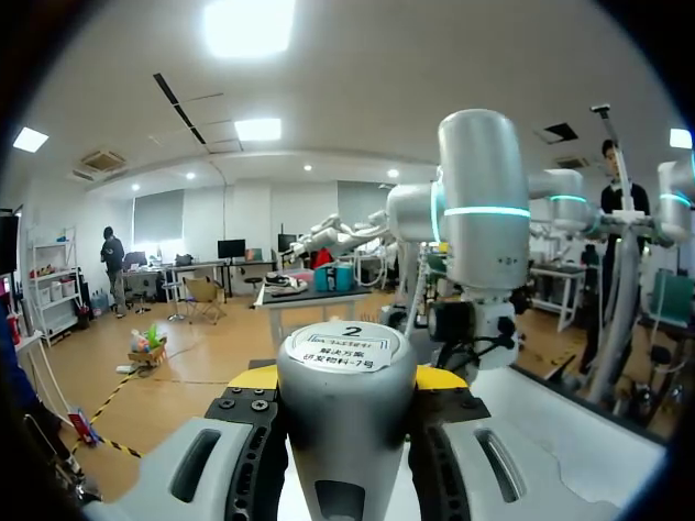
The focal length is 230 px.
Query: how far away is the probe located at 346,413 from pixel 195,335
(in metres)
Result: 3.20
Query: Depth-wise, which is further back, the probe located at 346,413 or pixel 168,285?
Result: pixel 168,285
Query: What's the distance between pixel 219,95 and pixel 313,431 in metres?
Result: 2.65
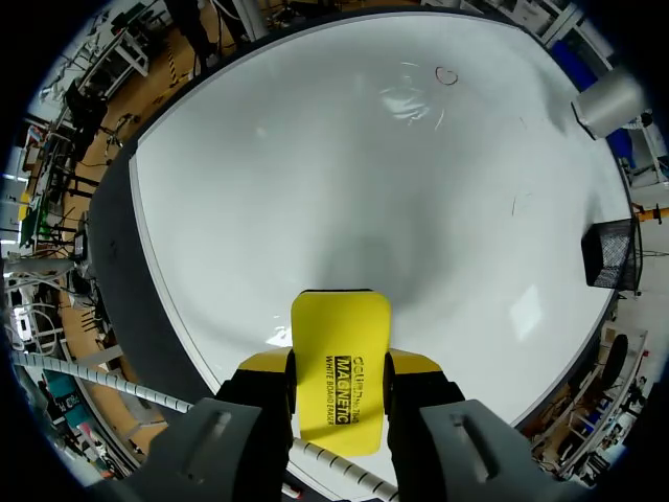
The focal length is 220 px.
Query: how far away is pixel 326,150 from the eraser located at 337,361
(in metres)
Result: 0.15
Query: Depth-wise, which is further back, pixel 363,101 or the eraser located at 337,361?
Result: pixel 363,101
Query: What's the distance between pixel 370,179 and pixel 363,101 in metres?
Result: 0.08
